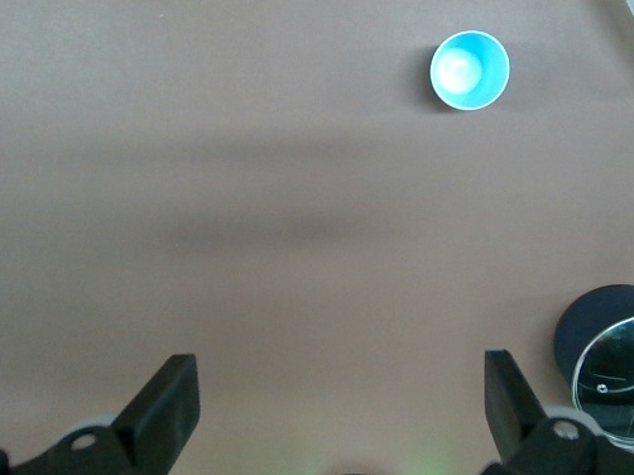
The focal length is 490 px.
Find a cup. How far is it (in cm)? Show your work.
Position in the image: (469, 71)
Endpoints: (470, 30), (470, 109)
Apparent span = 109 - 30 = 79 px
Real span ≈ 8.3 cm
Depth = focal length * real span / apparent span = 490 * 8.3 / 79 = 51.5 cm
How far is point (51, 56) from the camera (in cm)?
56.7
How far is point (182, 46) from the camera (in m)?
0.560
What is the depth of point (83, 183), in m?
0.599
